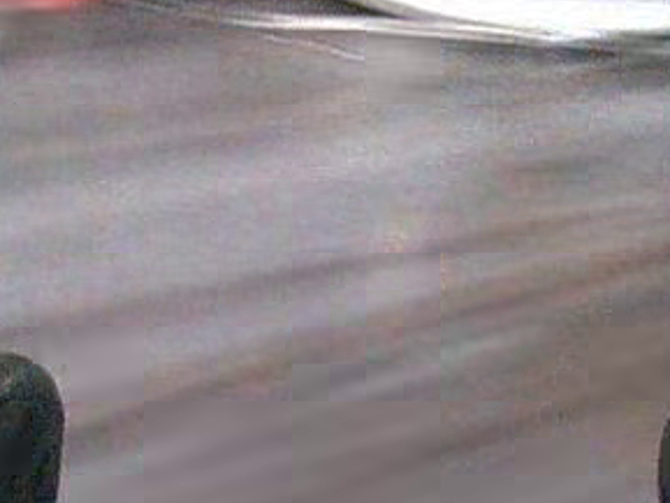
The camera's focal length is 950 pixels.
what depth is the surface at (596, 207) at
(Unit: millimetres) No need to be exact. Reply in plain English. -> Estimated at 300 millimetres.
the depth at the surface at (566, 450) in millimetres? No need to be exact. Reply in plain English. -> I'd say 182 millimetres.
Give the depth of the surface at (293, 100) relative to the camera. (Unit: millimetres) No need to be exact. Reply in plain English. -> Somewhere near 378 millimetres.
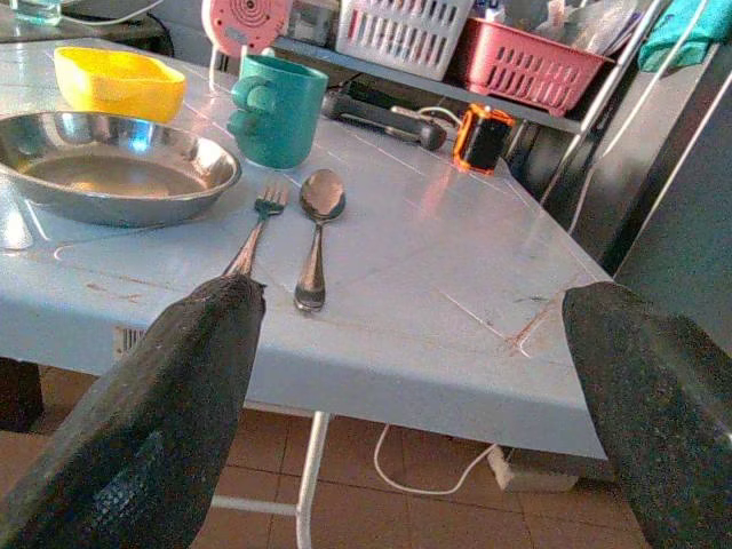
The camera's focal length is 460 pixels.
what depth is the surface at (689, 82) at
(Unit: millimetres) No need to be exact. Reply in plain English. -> Estimated at 721 millimetres.
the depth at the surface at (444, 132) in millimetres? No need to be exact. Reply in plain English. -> I'd say 696 millimetres.
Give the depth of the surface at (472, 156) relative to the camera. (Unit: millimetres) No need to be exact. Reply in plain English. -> Somewhere near 678 millimetres.
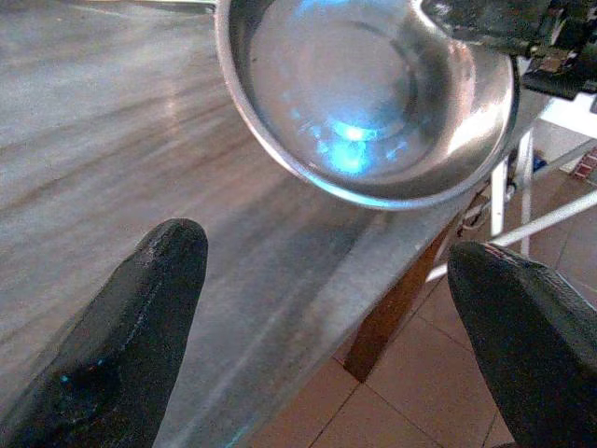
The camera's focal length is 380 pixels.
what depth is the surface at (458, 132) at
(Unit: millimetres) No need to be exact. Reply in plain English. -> Estimated at 195 millimetres.
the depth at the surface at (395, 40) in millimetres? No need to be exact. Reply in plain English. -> I'd say 200 millimetres.
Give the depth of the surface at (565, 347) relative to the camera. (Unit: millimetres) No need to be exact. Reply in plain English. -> Somewhere near 61 millimetres.
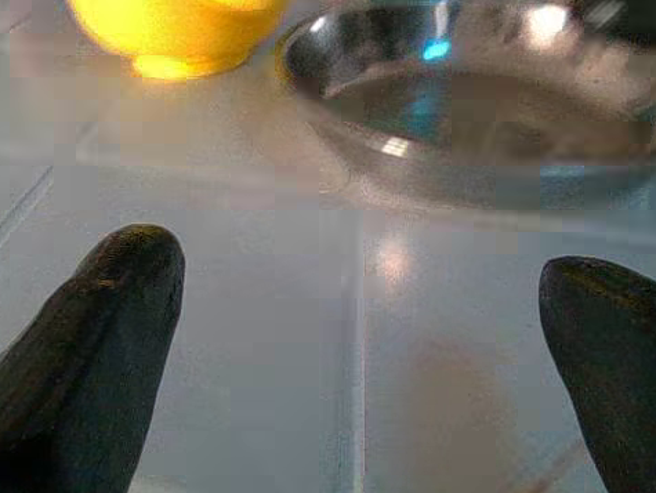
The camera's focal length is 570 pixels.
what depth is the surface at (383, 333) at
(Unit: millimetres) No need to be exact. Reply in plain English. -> Estimated at 144 millimetres.
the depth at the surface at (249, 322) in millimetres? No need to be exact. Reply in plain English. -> I'd say 147 millimetres.
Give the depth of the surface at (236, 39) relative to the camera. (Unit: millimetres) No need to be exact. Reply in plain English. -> Somewhere near 253 millimetres.
